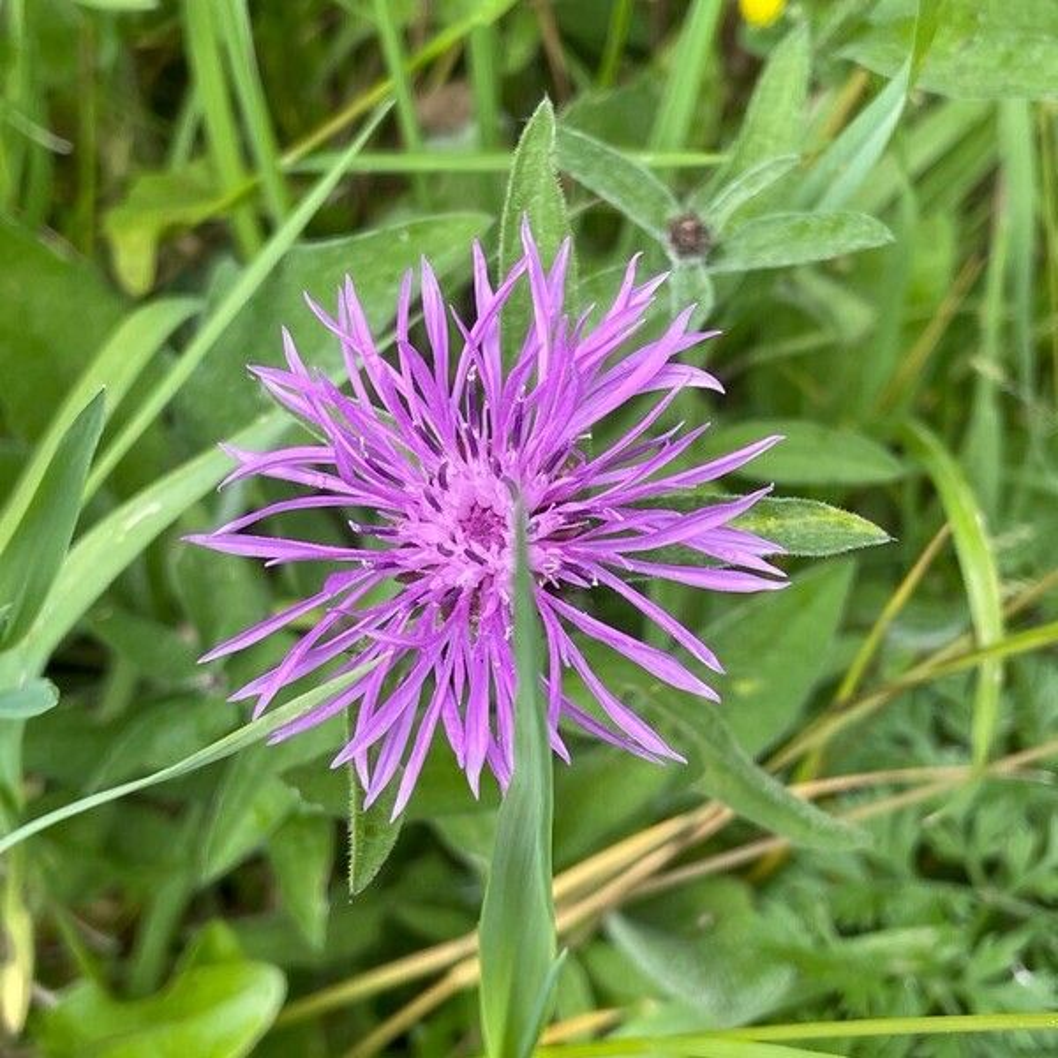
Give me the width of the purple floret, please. 5.4 centimeters
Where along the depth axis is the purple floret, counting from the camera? 19.4 centimeters
